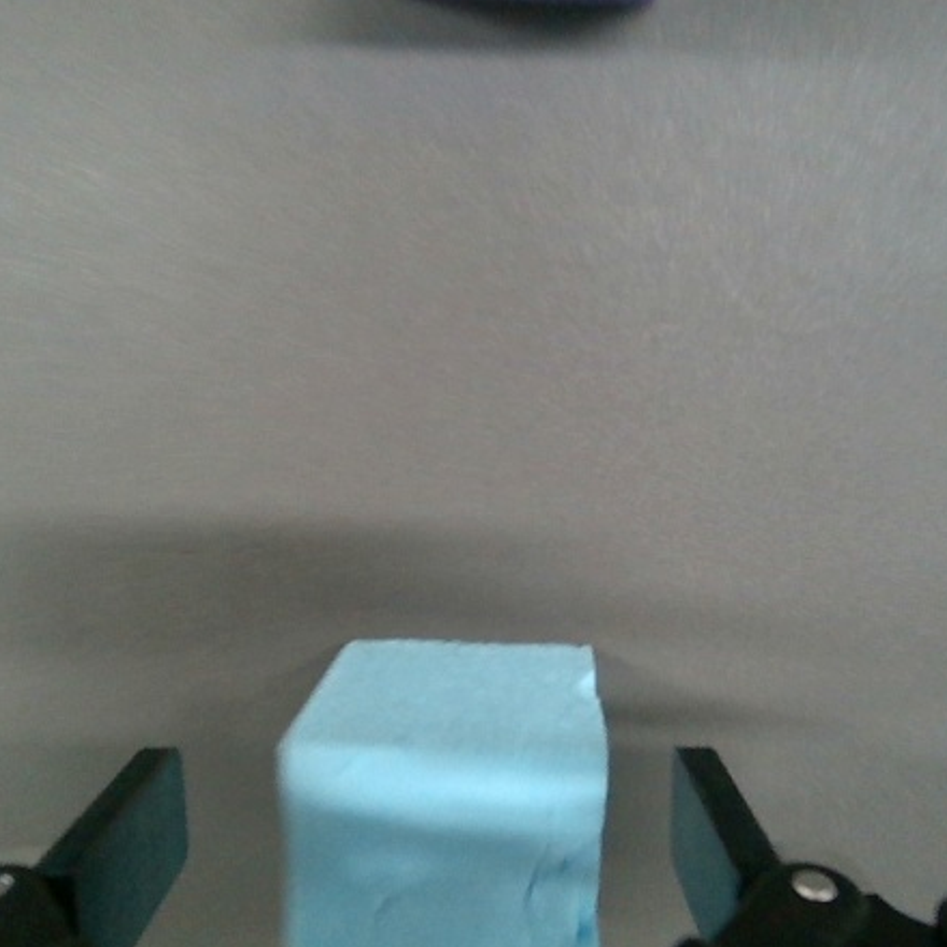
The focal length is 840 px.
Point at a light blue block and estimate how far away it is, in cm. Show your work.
Location: (444, 765)
Edges: (283, 818), (603, 818)
Apparent span = 603 - 283 = 320 px
Physical span ~ 5.4 cm
Depth = focal length * physical span / apparent span = 840 * 5.4 / 320 = 14.2 cm
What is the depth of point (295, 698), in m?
0.206
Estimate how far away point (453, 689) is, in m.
0.169
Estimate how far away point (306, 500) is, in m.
0.200
